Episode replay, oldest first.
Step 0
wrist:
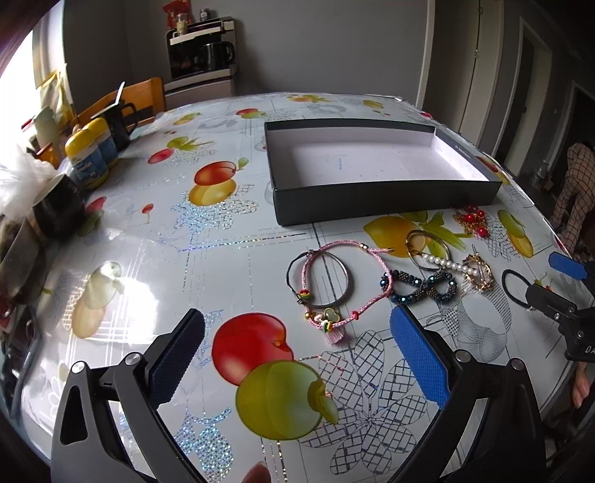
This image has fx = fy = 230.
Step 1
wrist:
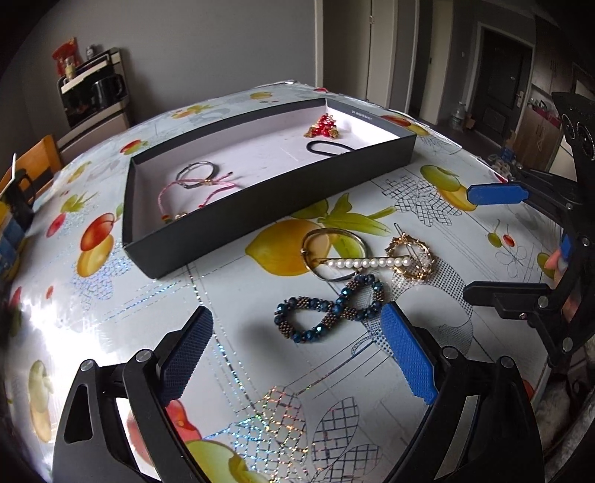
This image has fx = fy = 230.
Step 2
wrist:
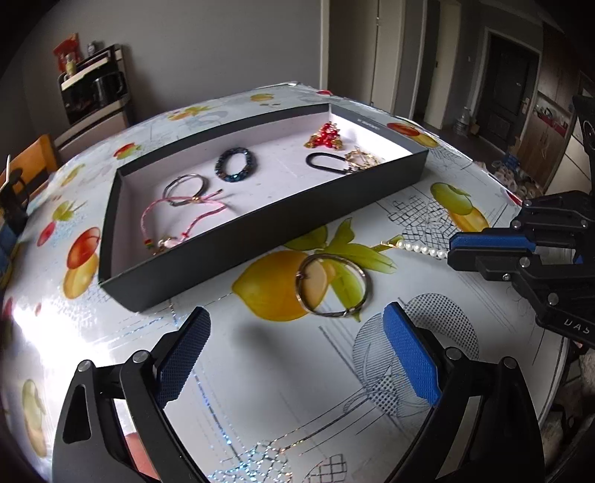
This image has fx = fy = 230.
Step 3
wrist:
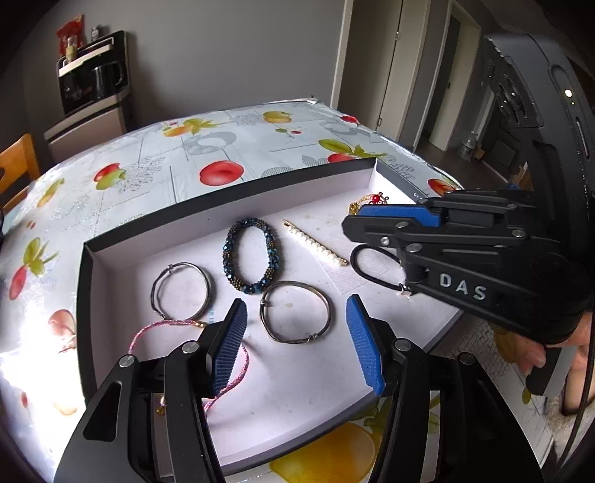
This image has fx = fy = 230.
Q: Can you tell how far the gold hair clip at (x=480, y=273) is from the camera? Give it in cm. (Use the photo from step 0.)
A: around 15.6 centimeters
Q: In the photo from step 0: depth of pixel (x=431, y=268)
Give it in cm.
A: around 16.8 centimeters
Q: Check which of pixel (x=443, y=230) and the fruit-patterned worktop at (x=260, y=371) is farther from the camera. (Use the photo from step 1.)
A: pixel (x=443, y=230)
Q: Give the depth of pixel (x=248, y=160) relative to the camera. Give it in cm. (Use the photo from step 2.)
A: around 23.0 centimeters
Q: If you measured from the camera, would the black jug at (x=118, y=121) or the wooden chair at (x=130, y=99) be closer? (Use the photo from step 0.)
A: the black jug
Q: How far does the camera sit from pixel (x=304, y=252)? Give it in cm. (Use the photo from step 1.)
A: around 15.9 centimeters
